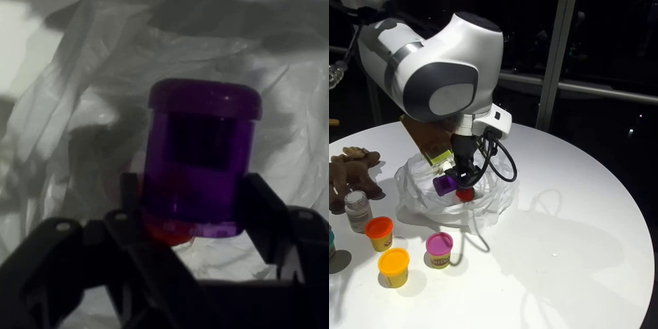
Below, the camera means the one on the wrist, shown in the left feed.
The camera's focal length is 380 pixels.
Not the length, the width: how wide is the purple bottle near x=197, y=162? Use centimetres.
4.0
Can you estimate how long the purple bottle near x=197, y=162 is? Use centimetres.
5.8
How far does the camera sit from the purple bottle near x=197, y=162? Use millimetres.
144
